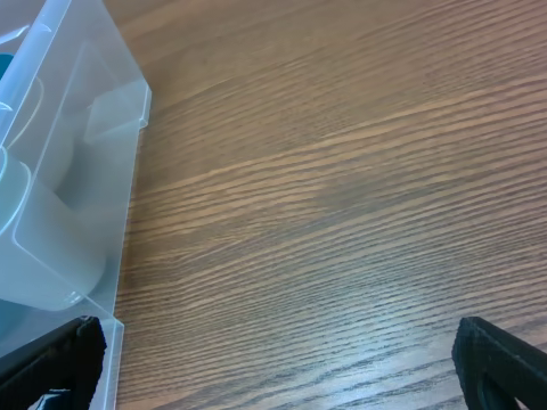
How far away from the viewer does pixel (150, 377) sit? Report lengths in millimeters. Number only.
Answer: 216
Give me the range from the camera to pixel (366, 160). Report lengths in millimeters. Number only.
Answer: 259
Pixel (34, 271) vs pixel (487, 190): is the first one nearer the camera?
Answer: yes
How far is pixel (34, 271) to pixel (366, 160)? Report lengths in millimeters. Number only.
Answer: 210
